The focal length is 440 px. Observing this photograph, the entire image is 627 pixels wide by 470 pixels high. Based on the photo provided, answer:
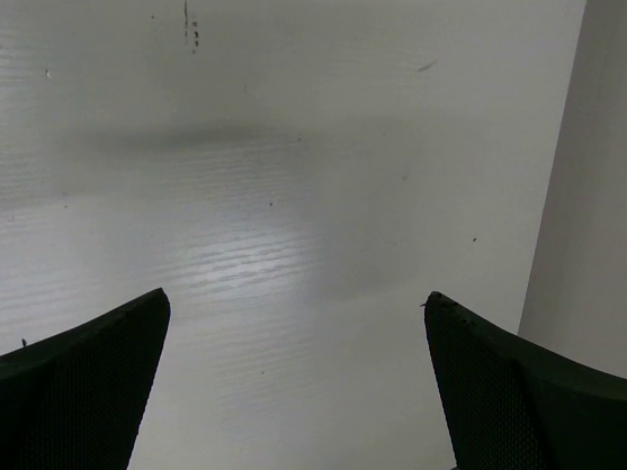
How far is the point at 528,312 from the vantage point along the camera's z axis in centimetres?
34.0

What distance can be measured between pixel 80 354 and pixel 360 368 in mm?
215

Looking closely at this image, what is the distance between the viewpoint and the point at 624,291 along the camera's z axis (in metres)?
0.29

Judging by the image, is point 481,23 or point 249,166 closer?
point 249,166

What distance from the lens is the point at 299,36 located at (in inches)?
7.79

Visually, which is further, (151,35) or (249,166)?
(249,166)

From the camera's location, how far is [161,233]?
20.1cm

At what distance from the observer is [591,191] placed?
0.982ft

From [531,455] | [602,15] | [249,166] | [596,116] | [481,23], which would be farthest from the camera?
[596,116]

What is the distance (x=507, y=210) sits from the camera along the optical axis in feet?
0.95

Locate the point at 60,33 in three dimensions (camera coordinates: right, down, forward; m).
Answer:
(-0.093, -0.074, 0.162)

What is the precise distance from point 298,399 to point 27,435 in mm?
210

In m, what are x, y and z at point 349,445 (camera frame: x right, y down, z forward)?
(0.025, 0.148, 0.305)

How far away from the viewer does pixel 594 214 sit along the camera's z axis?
0.986 ft

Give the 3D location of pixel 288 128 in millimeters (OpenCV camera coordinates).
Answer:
(-12, -50, 210)

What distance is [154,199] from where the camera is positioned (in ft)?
0.64

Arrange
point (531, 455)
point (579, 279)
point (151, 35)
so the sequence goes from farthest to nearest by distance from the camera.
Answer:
point (579, 279), point (151, 35), point (531, 455)

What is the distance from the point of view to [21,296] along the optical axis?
0.18 metres

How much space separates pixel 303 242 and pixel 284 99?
7.3cm

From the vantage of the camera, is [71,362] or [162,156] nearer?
[71,362]

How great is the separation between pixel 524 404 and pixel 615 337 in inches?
11.04

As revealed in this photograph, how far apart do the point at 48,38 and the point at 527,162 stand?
0.27 meters

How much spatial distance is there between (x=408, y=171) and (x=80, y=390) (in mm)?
198
